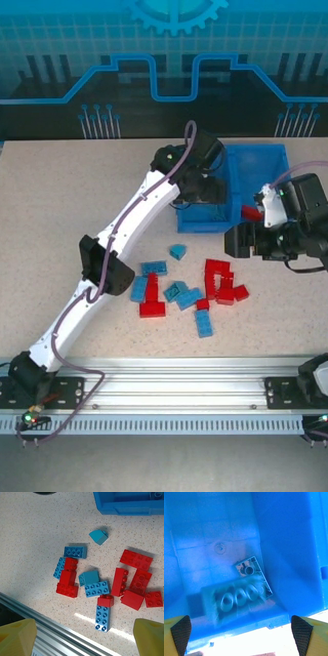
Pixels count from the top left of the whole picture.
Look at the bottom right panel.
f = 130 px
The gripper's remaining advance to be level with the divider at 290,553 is 66 millimetres.
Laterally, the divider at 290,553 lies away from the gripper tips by 51 millimetres to the right.
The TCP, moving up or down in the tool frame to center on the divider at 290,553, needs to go 29 millimetres up.
